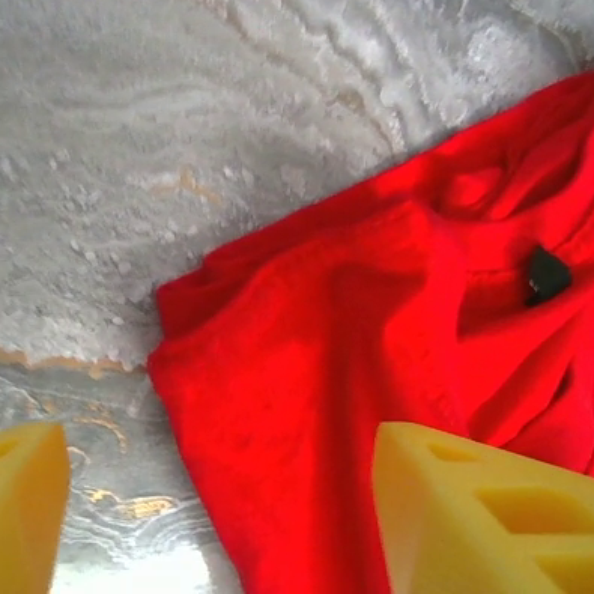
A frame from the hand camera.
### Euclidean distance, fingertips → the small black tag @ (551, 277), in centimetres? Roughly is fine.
13

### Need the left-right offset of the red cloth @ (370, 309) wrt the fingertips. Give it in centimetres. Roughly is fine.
right: 4

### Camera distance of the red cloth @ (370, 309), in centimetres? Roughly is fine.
14

